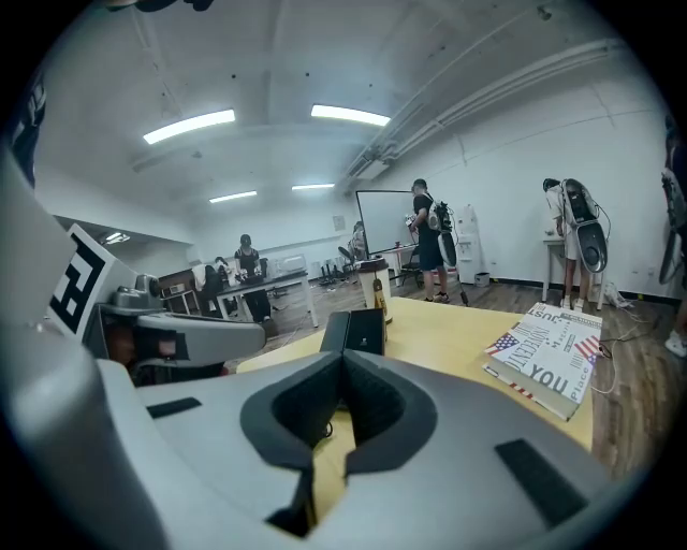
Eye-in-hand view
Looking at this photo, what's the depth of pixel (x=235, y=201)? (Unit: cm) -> 398.7cm.
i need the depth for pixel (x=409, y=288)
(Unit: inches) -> 113.5in.
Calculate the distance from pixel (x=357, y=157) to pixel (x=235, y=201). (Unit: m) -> 3.589m.
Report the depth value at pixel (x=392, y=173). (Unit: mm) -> 3756mm.
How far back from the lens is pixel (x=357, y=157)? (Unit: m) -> 3.341m.
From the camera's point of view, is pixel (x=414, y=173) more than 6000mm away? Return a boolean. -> False
